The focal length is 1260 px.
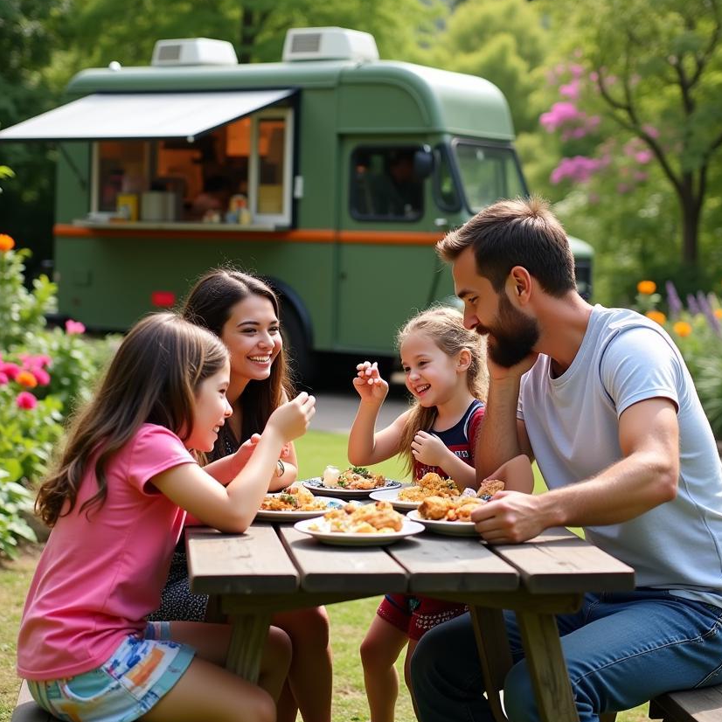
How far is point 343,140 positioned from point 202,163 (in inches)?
66.8

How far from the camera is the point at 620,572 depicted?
8.50ft

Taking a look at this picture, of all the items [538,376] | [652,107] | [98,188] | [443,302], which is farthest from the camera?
[652,107]

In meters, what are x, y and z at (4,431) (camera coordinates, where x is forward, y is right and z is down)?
(6.17, -1.74, 0.34)

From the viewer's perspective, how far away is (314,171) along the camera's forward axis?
40.3ft

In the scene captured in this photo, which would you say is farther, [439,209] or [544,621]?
[439,209]

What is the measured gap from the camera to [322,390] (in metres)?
13.0

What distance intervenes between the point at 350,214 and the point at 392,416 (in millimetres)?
2395

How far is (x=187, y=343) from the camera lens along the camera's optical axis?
3.04 meters

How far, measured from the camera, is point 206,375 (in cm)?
307

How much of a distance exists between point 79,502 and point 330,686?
114 centimetres

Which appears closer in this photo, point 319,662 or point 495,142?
point 319,662

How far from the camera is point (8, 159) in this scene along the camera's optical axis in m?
20.1

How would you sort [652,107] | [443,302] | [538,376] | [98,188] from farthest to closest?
[652,107], [98,188], [443,302], [538,376]

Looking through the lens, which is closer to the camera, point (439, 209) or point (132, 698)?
point (132, 698)

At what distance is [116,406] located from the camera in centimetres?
300

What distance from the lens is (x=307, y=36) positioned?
12.5m

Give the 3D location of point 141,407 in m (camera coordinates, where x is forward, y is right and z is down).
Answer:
(2.96, -0.52, 0.11)

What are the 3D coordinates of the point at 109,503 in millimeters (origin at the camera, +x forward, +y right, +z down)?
(2891, -576, 325)

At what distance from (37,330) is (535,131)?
29888 mm

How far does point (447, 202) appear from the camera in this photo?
11605 millimetres

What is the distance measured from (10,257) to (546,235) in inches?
263

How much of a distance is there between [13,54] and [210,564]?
68.6ft
